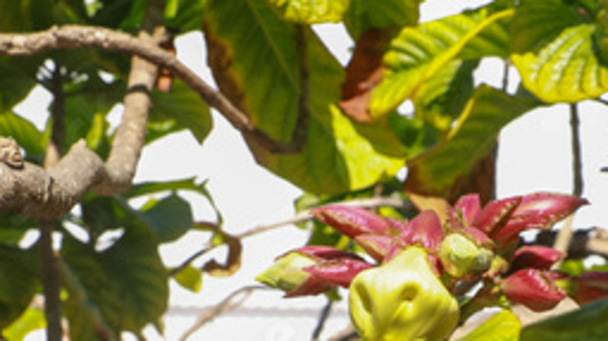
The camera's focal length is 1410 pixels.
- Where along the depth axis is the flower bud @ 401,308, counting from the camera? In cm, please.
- Roughly 43.5 centimeters
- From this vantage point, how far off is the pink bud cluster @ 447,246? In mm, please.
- Roughly 452 millimeters
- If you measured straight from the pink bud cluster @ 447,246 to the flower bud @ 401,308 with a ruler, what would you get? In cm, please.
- Roughly 3.1 centimeters
